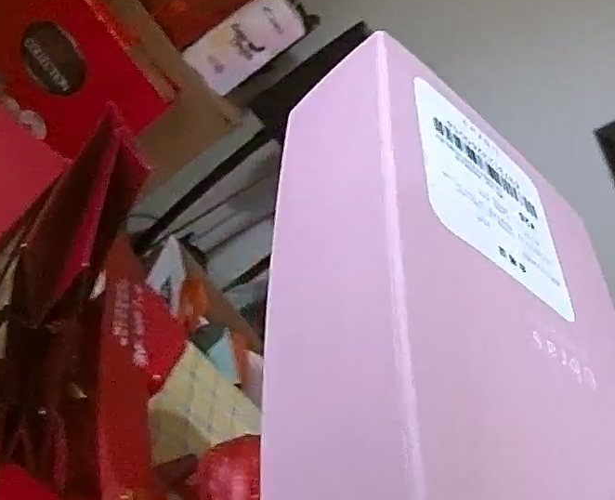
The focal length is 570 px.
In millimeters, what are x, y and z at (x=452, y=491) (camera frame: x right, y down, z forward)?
(22, 37, 82)

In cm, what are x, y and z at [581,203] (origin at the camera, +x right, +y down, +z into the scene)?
(66.9, -13.6, 132.0)

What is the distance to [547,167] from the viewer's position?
1285 mm

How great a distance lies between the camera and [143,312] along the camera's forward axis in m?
0.367

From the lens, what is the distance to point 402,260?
109 millimetres

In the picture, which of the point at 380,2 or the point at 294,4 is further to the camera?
the point at 380,2

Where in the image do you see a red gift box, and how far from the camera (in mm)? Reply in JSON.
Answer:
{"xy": [49, 59], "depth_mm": 664}

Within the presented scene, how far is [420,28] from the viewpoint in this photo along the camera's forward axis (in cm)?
115.1

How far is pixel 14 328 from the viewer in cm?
23.3

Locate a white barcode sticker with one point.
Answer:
(495,198)

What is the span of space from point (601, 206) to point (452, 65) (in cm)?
53.7

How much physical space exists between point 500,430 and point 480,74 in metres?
1.223

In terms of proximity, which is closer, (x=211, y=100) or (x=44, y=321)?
(x=44, y=321)

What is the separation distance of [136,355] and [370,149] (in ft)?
0.822

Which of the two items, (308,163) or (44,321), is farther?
(44,321)

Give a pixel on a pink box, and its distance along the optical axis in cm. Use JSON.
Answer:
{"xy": [458, 430], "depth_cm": 9.1}

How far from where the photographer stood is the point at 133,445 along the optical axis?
0.300 metres

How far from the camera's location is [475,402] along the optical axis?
98 mm

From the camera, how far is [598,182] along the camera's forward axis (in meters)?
1.298

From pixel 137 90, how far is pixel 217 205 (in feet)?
1.972
